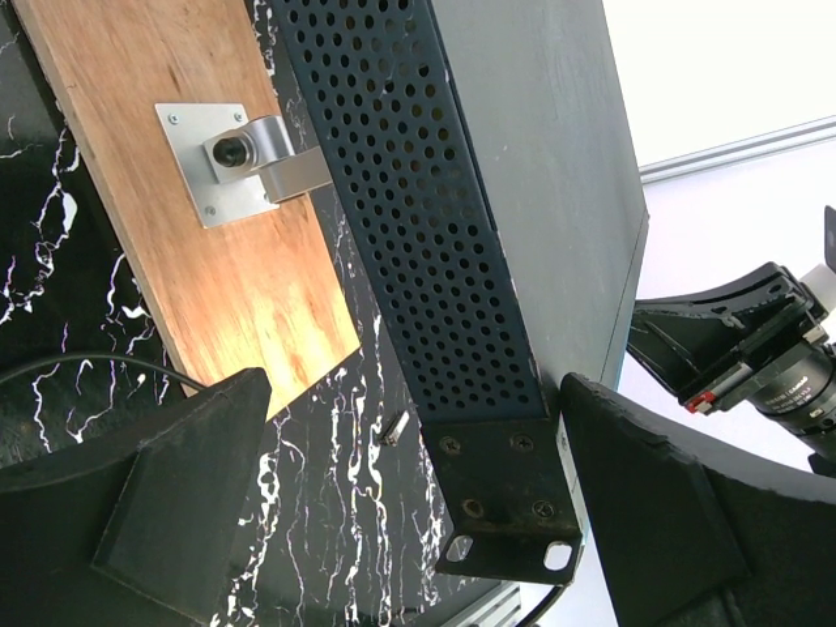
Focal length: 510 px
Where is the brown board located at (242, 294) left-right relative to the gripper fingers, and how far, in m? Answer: Left 0.153 metres
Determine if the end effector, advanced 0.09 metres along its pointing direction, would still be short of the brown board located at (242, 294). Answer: Yes
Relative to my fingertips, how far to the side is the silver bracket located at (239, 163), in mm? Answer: Left 147 millimetres
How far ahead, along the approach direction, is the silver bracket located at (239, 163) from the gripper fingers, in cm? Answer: Approximately 28.1 centimetres
